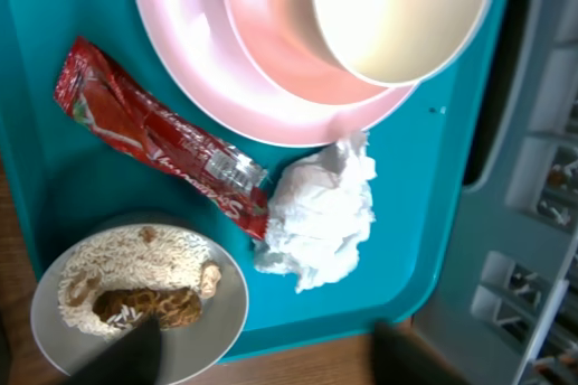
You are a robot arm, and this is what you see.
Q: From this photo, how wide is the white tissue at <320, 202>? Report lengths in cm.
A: 6.2 cm
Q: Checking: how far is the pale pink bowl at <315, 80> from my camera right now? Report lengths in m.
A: 0.185 m
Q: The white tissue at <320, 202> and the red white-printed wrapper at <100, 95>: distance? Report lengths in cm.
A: 13.2 cm
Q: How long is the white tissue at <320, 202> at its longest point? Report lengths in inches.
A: 3.6 in
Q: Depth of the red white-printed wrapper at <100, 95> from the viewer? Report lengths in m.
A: 0.188 m
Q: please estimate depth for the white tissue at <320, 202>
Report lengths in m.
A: 0.211 m
